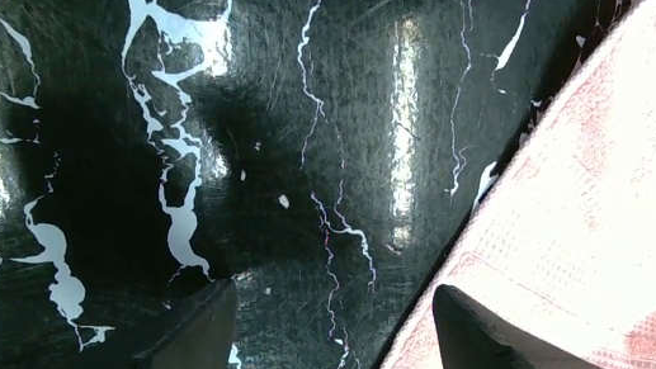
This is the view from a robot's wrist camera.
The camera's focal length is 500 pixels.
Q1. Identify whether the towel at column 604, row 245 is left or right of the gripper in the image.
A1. right

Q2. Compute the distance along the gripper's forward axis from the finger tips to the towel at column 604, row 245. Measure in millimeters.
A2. 57 millimeters in the pointing direction.

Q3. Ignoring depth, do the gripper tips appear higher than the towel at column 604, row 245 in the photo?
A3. No.

